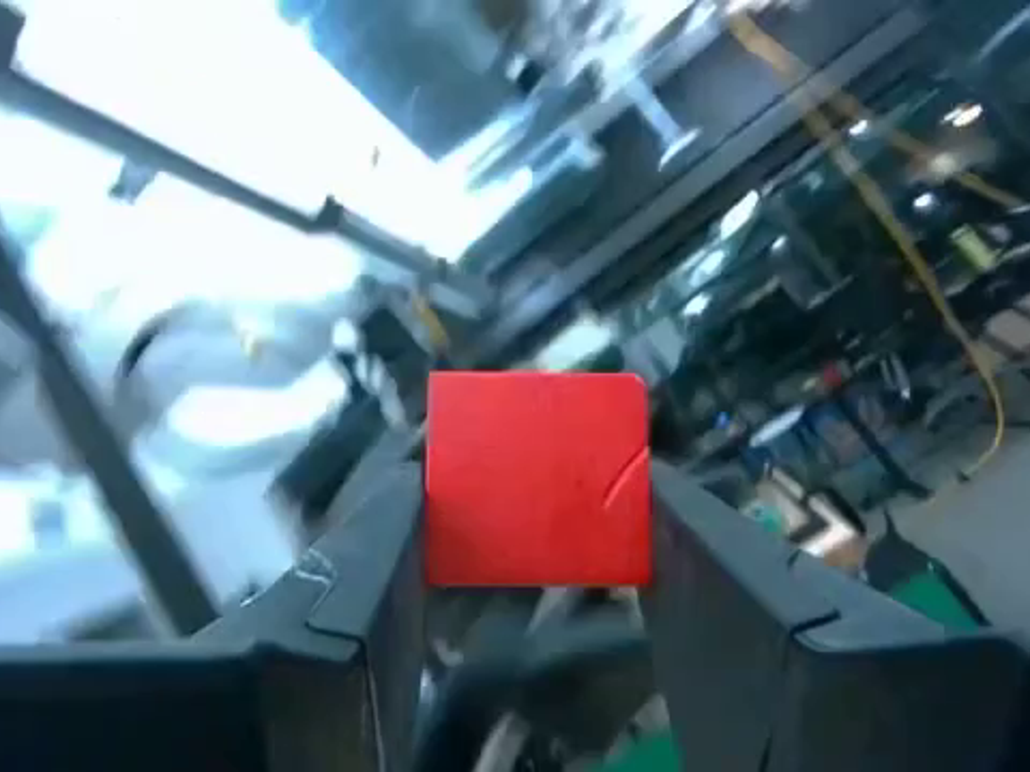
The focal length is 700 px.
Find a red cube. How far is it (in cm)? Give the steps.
Position in the image: (537, 477)
Endpoints: (425, 479), (649, 479)
Apparent size = 649 − 425 = 224 px
Real size ≈ 3.0 cm
Distance from the camera = focal length × real size / apparent size = 700 × 3.0 / 224 = 9.4 cm
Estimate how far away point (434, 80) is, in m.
2.551
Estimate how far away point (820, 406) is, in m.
4.240
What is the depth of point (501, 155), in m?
3.684
